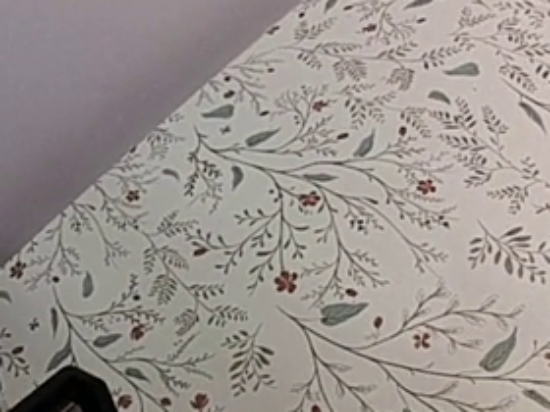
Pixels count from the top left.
is the camera less than 90cm away from the surface at (385, 26)
Yes
The surface at (38, 240) is further than the surface at (523, 146) by how much?
9.0cm
Checking: how far is the surface at (456, 369) from my camera right now?
39.7cm
Tell me the distance between the camera and the surface at (492, 104).
53.0cm
How far from the surface at (456, 369) is the surface at (319, 179)?
19.6cm
